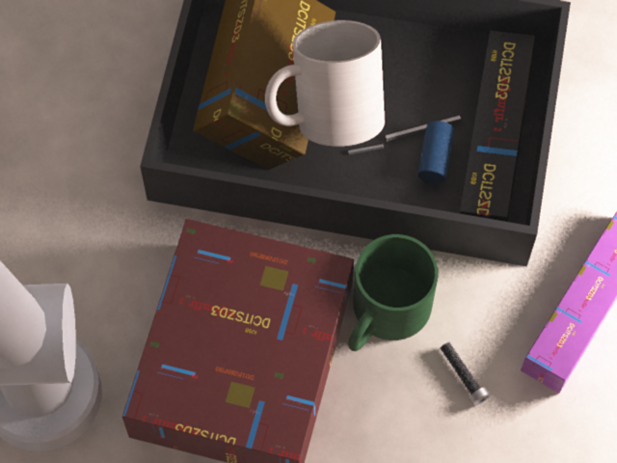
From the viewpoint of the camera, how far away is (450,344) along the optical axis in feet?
4.93

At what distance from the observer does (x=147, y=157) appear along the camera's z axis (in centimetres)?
151.2

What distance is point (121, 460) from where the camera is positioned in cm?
146.6

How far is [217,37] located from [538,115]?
0.34 metres

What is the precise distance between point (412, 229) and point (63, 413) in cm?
37.1

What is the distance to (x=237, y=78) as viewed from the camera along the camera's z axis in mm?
1512

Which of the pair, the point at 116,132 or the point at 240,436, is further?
the point at 116,132

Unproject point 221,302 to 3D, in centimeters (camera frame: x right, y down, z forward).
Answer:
(-8.0, 6.5, 146.3)

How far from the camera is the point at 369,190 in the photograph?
1.58 meters

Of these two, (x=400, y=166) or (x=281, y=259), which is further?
(x=400, y=166)

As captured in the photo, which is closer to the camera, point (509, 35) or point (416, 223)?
point (416, 223)

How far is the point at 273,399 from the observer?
1.42m

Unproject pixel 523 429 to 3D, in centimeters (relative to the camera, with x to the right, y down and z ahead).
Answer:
(20.0, 18.5, 147.9)

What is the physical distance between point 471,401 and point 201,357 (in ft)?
0.84

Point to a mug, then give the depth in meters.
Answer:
[393,285], 1.535 meters

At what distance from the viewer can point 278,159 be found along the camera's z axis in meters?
1.56

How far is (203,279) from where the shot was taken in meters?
1.47

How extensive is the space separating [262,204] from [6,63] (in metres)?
0.33
